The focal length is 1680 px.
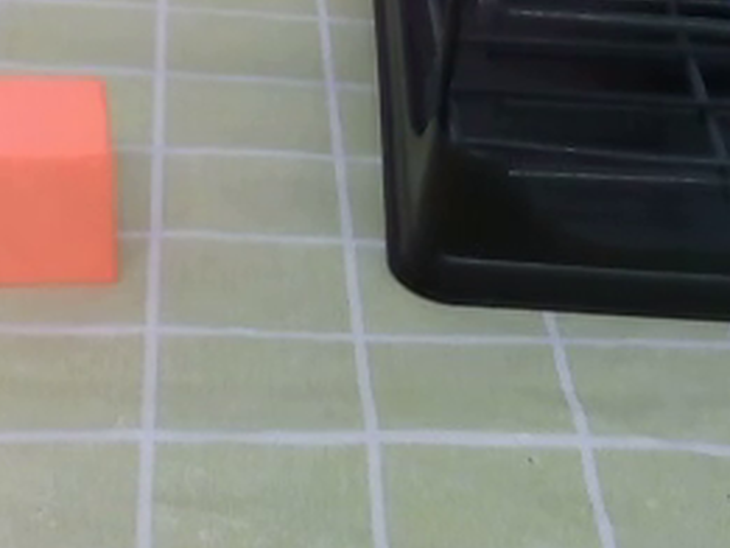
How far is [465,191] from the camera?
0.430 metres

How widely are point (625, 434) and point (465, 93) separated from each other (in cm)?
11.4

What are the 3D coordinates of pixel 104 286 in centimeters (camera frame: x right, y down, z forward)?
(-6.5, 0.4, 43.5)

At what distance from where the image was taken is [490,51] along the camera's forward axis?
0.498m

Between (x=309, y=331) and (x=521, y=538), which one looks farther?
(x=309, y=331)

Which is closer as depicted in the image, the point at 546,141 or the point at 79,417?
the point at 79,417

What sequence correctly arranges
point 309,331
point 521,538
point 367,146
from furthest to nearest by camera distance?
point 367,146
point 309,331
point 521,538

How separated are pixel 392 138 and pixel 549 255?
8.0 cm

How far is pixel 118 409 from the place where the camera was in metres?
0.396

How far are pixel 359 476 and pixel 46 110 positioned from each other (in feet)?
0.400

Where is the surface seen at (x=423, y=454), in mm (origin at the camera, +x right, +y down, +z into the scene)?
(13, 42, 390)

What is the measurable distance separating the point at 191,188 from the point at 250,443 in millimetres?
111

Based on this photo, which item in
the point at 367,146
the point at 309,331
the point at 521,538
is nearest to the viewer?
the point at 521,538

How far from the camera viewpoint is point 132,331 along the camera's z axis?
421mm

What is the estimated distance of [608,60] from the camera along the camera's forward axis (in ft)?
1.647

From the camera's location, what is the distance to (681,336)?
0.437 m

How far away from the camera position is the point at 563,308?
1.445 ft

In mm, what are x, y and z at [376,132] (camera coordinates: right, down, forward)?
(4, -42, 513)

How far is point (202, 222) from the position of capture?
0.463m

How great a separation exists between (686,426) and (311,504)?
9.7cm

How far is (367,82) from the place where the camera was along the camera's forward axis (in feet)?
1.762

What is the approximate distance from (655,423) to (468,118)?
3.99 inches
